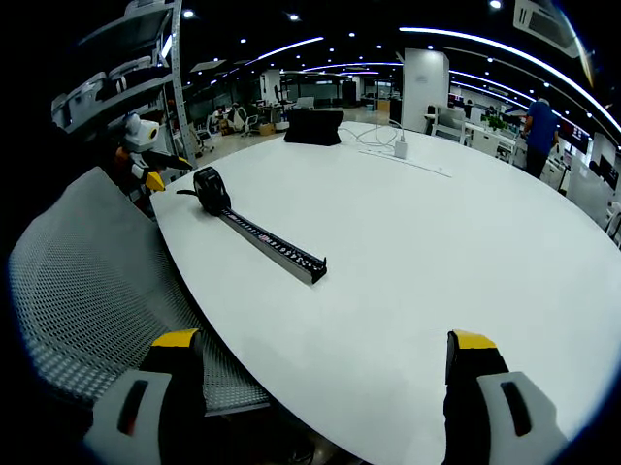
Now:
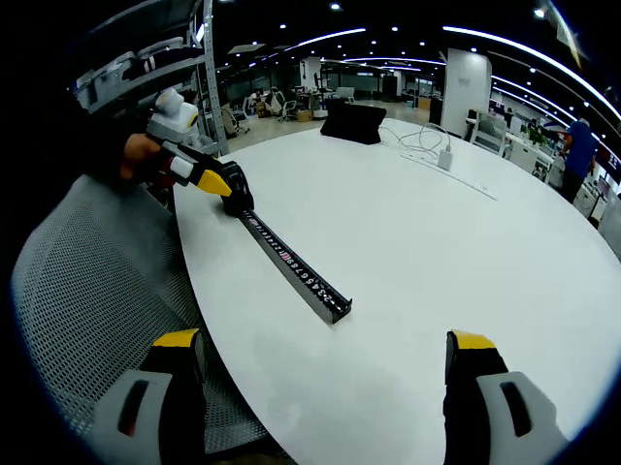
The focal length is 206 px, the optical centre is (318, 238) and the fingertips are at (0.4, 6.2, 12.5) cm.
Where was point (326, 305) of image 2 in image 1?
[304, 268]
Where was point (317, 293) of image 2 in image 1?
[296, 260]
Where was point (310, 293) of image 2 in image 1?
[290, 261]
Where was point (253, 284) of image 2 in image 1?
[239, 265]
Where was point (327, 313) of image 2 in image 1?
[306, 274]
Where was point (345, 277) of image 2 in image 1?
[318, 248]
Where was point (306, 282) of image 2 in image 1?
[284, 254]
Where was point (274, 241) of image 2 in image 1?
[252, 228]
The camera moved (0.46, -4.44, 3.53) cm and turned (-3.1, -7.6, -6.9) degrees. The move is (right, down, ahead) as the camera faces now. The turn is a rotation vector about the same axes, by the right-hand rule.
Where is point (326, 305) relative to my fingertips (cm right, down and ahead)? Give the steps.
Match in image 1: (304, 268)
Lens distortion: small
Corrected for the turn = (304, 268) rotated by (3.1, 7.6, 6.9) degrees = (328, 256)
Parallax in y = 256 - 305 = -49 px
Pixels from centre = 256 - 238 = 18 px
Depth = (focal length * move down - pixels from centre * move ahead) / parallax = (206 * (-4.44) - 18 * 3.53) / (-49) = (-914.64 - 63.54) / (-49) = -978.18 / (-49) = 20.0 cm
Right of the camera: about 0.8 cm
Down from the camera: about 6.8 cm
Offset = (right, down, depth) - fingertips = (0.8, 6.8, 20.0) - (0.4, 6.2, 12.5) = (0.4, 0.6, 7.5) cm
Between the fingers? no
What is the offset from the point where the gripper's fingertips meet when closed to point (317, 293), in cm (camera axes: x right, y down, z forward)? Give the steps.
Match in image 1: (296, 260)
Lens distortion: small
Corrected for the turn = (296, 260) rotated by (3.1, 7.6, 6.9) degrees = (322, 248)
Parallax in y = 248 - 293 = -45 px
Pixels from centre = 248 - 238 = 10 px
Depth = (focal length * move down - pixels from centre * move ahead) / parallax = (206 * (-4.44) - 10 * 3.53) / (-45) = (-914.64 - 35.3) / (-45) = -949.94 / (-45) = 21.1 cm
Right of the camera = (x - centre x) * depth / focal length = (317 - 318) * 21.1 / 206 = -0.1 cm
Down from the camera = (y - centre y) * depth / focal length = (293 - 238) * 21.1 / 206 = 5.6 cm
Offset = (right, down, depth) - fingertips = (-0.1, 5.6, 21.1) - (0.4, 6.2, 12.5) = (-0.5, -0.6, 8.6) cm
Between the fingers? no
